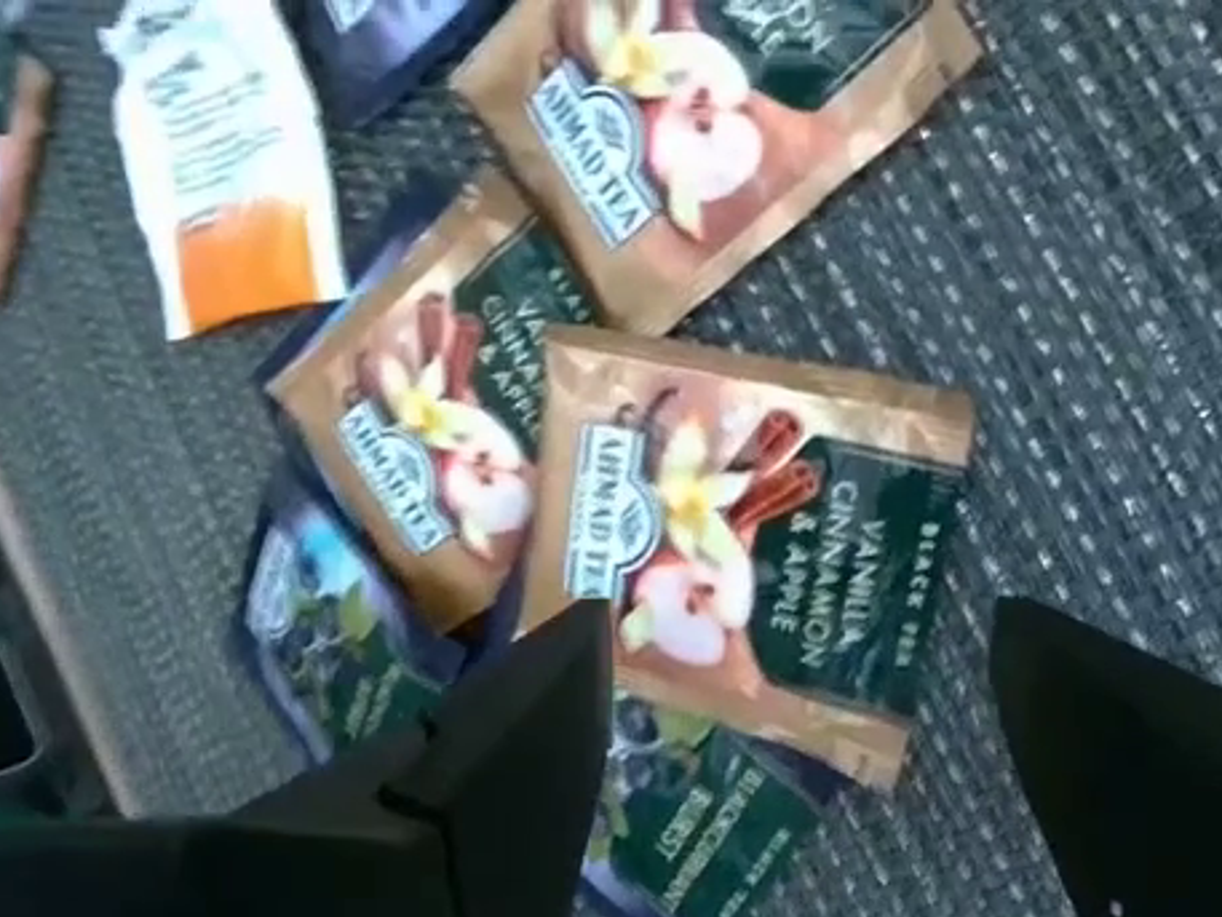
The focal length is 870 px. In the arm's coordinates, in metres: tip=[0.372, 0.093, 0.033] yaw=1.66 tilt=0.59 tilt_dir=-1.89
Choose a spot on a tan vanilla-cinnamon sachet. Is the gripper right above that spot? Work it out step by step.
Tan vanilla-cinnamon sachet: at (760, 546)
Spot straight below the gripper: (919, 571)
Error right in the picture ≈ -0.028 m
Error up in the picture ≈ 0.001 m
Picture right, in the arm's axes = (cos(yaw), sin(yaw)) = (cos(1.66), sin(1.66)) = (-0.089, 0.996)
Picture up, in the arm's axes = (-sin(yaw), cos(yaw)) = (-0.996, -0.089)
Move = error right × picture right + error up × picture up = -0.028 × (-0.089, 0.996) + 0.001 × (-0.996, -0.089) = (0.001, -0.028) m
Target = tip + move = (0.372, 0.093) + (0.001, -0.028) = (0.373, 0.065) m
Distance to move = √(0.001² + (-0.028)²) = 0.028 m
Lined up (within 0.02 m)? 0.028 ≥ 0.02, so no
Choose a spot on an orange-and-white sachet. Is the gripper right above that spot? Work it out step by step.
Orange-and-white sachet: at (215, 161)
Spot straight below the gripper: (919, 571)
Error right in the picture ≈ -0.171 m
Error up in the picture ≈ 0.081 m
Picture right, in the arm's axes = (cos(yaw), sin(yaw)) = (cos(1.66), sin(1.66)) = (-0.089, 0.996)
Picture up, in the arm's axes = (-sin(yaw), cos(yaw)) = (-0.996, -0.089)
Move = error right × picture right + error up × picture up = -0.171 × (-0.089, 0.996) + 0.081 × (-0.996, -0.089) = (-0.065, -0.178) m
Target = tip + move = (0.372, 0.093) + (-0.065, -0.178) = (0.307, -0.085) m
Distance to move = √((-0.065)² + (-0.178)²) = 0.189 m
Lined up (within 0.02 m)? 0.189 ≥ 0.02, so no
